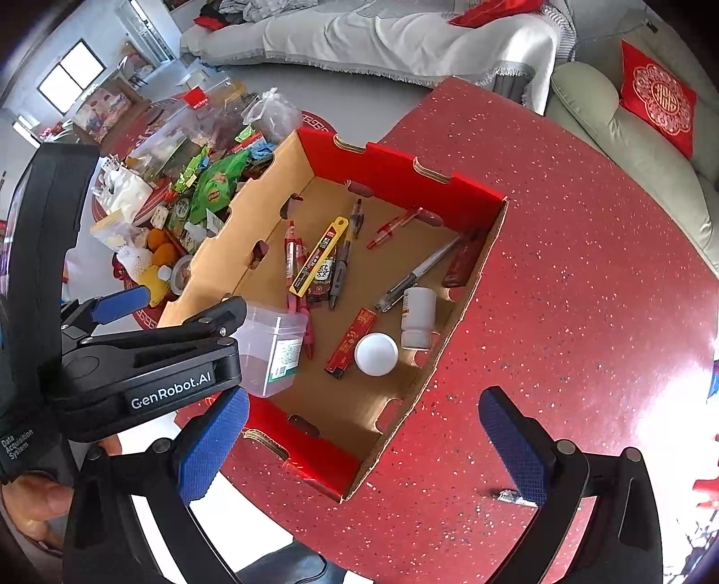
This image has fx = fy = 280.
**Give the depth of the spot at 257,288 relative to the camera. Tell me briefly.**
Estimated at 12.0in.

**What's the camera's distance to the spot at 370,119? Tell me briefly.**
About 36.6in from the camera.

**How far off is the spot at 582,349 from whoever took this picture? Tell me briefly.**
Looks like 9.4in.

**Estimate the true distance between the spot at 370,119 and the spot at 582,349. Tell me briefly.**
~42.6in

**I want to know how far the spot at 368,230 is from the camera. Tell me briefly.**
11.9in.

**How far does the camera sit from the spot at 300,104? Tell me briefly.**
About 40.7in.

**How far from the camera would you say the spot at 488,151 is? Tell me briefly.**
Estimated at 12.4in.

